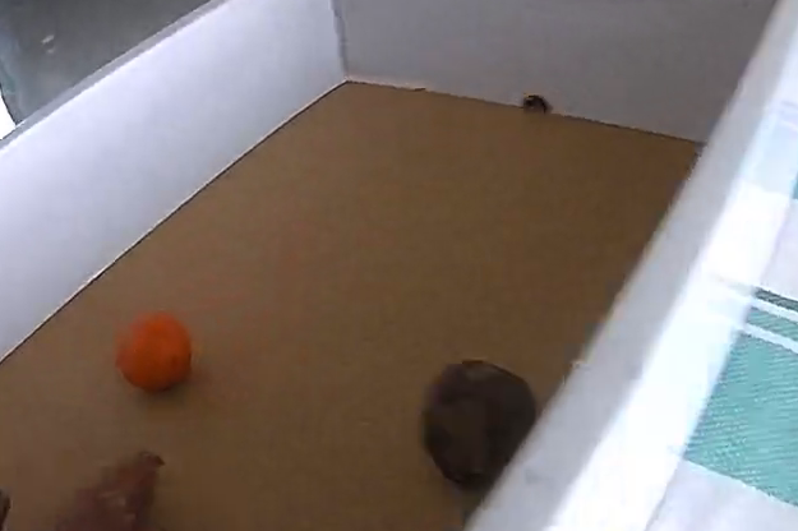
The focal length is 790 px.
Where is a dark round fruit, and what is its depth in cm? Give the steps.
Pixel: (479, 419)
Endpoints: (442, 472), (504, 369)
Apparent span = sqrt((504 - 442)^2 + (472 - 369)^2) = 120 px
Actual span: about 4.1 cm
Distance from the camera = focal length * actual span / apparent span = 790 * 4.1 / 120 = 27.0 cm
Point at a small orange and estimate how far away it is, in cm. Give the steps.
Pixel: (152, 355)
Endpoints: (154, 313), (154, 391)
Apparent span = 391 - 313 = 78 px
Actual span: about 3.3 cm
Distance from the camera = focal length * actual span / apparent span = 790 * 3.3 / 78 = 33.4 cm
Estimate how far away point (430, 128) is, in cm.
43.6
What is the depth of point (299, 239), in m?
0.385
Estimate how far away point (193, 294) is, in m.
0.372
